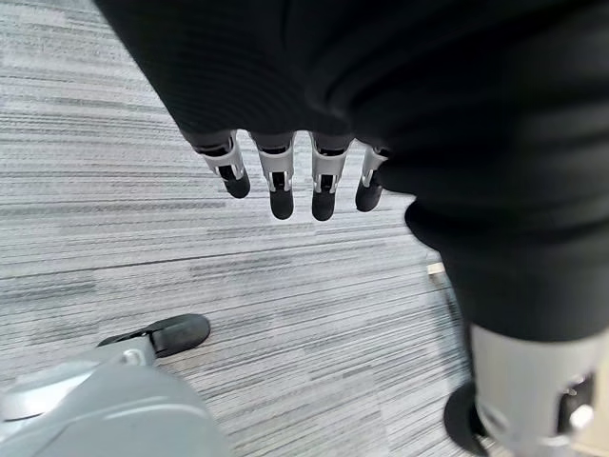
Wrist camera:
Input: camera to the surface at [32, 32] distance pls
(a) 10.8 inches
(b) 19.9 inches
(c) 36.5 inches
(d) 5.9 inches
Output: b
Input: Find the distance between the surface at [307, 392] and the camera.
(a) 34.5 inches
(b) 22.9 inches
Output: b
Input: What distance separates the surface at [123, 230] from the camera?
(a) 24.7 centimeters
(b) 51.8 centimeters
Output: b
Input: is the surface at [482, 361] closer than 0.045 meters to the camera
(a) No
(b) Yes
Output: a
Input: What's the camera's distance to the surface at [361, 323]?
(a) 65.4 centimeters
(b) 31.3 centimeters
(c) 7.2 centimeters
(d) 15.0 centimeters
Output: a
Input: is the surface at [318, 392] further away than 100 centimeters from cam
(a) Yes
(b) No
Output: b
